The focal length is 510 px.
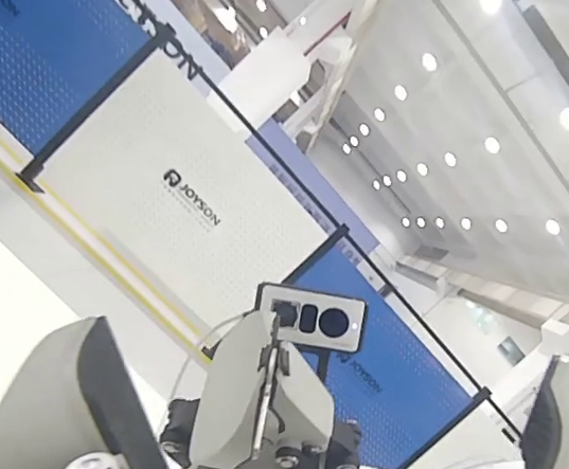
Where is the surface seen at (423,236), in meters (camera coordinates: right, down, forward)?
(2.249, 0.009, 8.250)

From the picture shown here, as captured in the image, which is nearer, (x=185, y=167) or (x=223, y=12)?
(x=185, y=167)

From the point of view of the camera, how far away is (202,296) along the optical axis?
10.362 feet

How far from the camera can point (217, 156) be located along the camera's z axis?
3.066 m

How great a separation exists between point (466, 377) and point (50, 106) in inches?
119.31

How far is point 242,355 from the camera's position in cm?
17.4

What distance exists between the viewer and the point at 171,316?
3165 mm

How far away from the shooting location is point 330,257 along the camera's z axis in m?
3.135

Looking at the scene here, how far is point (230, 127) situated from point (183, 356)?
1305 mm

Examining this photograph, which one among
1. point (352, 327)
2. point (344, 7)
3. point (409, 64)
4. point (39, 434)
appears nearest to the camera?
point (39, 434)

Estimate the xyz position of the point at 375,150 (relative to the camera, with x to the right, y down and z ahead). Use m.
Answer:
(1.396, -1.256, 8.070)

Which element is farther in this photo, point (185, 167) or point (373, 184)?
point (373, 184)

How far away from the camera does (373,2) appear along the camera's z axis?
271.48 inches

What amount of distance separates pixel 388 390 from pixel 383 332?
40.5 cm

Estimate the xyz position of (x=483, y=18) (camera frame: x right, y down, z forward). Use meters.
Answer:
(2.229, -2.401, 6.021)

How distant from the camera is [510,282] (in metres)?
7.931

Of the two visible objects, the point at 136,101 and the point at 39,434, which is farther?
the point at 136,101

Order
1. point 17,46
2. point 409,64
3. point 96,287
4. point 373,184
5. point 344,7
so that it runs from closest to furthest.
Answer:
point 96,287 → point 17,46 → point 344,7 → point 409,64 → point 373,184

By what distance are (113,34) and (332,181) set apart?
534.9 centimetres

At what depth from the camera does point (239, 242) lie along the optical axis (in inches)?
122.76

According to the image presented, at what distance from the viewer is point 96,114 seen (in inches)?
119.89

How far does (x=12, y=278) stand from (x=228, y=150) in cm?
252.8

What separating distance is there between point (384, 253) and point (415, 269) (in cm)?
56.7
